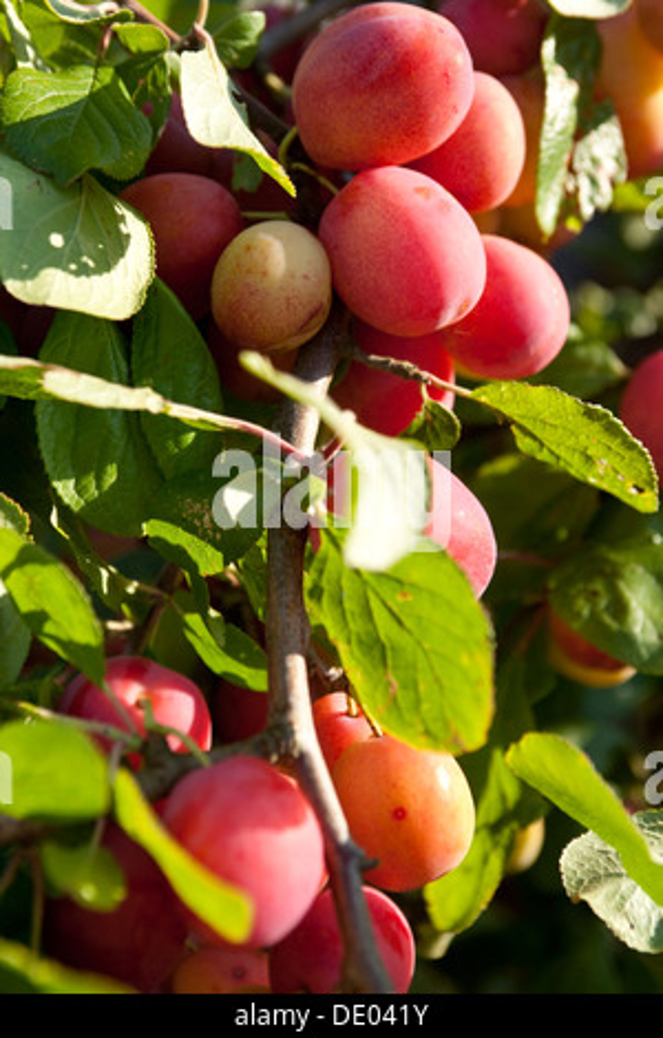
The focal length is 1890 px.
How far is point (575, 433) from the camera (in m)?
0.458
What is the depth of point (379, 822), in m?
0.414
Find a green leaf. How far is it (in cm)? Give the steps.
Position in the image: (491, 807)
Edges: (456, 933), (531, 652)
Apparent span = √((531 − 456)² + (933 − 652)²) = 291 px
Physical span ≈ 8.3 cm
Depth = focal length × physical span / apparent span = 1890 × 8.3 / 291 = 53.9 cm
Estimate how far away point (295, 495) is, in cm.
41.9
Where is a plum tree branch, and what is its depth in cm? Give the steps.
Position in the image: (299, 690)
Edges: (299, 358), (352, 988)
Apparent span = √((352 − 299)² + (988 − 358)²) = 632 px
Physical span ≈ 13.1 cm
Depth = focal length × physical span / apparent span = 1890 × 13.1 / 632 = 39.2 cm
